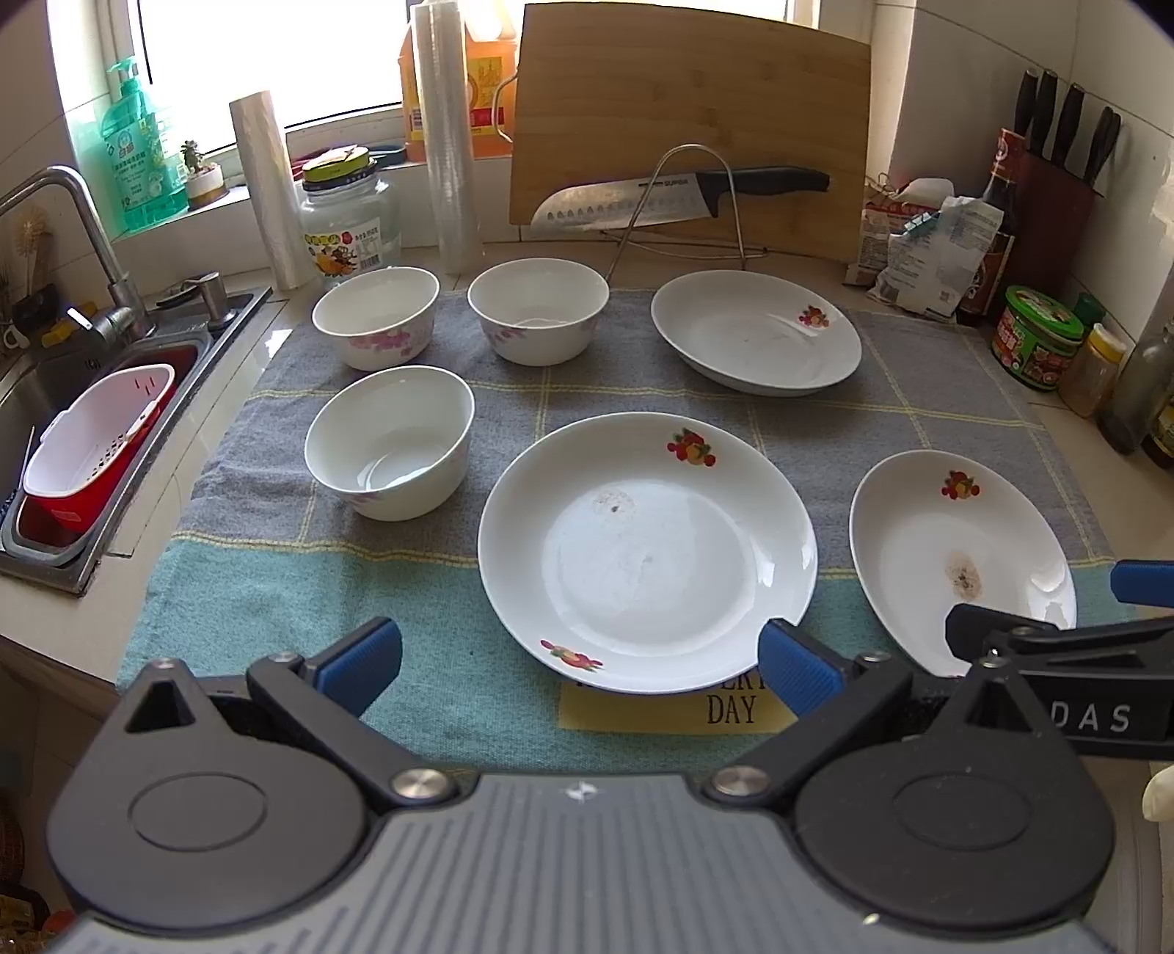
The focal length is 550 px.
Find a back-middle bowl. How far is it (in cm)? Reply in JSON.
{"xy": [538, 309], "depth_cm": 46.2}
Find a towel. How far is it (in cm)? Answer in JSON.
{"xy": [294, 588], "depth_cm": 30.2}
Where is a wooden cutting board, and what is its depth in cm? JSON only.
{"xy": [689, 125], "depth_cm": 44.1}
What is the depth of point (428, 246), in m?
0.606
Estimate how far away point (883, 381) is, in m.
0.433
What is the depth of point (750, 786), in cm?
5.8
